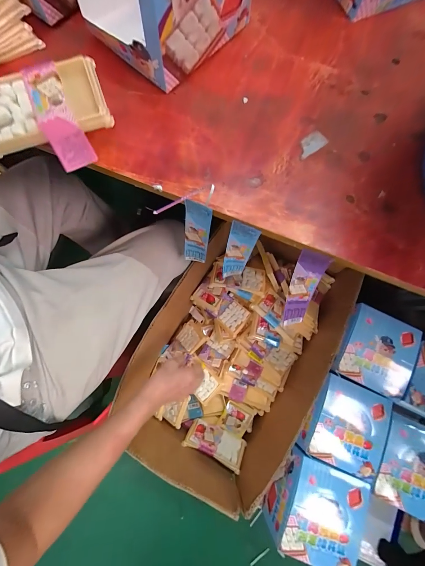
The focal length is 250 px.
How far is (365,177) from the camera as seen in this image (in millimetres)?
308

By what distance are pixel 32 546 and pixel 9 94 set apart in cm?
48.5

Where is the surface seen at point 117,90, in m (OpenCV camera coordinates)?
(-0.126, -0.256, 0.335)

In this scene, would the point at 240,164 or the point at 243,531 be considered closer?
the point at 240,164

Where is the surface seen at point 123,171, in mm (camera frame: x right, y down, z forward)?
(-109, -136, 308)

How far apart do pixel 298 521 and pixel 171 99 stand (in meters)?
0.737

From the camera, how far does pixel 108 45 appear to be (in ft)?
1.104

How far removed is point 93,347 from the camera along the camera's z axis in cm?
36.7

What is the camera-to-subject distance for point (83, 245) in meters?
0.719

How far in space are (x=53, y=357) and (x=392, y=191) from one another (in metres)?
0.488

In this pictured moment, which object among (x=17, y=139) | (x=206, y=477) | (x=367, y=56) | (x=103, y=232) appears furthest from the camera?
(x=103, y=232)

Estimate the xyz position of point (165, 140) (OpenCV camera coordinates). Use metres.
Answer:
(-0.060, -0.180, 0.318)

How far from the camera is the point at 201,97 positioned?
333 millimetres

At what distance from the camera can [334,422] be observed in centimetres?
52.6

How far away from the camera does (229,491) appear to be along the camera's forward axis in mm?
501

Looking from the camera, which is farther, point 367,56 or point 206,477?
point 206,477

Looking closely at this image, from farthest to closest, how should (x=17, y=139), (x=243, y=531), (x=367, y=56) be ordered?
1. (x=243, y=531)
2. (x=367, y=56)
3. (x=17, y=139)

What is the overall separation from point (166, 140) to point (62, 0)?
0.243 meters

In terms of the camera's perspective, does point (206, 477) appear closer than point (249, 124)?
No

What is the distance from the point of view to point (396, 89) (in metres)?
0.339

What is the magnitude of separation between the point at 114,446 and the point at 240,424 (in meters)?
0.364

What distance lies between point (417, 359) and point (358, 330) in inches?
5.27

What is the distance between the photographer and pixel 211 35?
31.7 cm
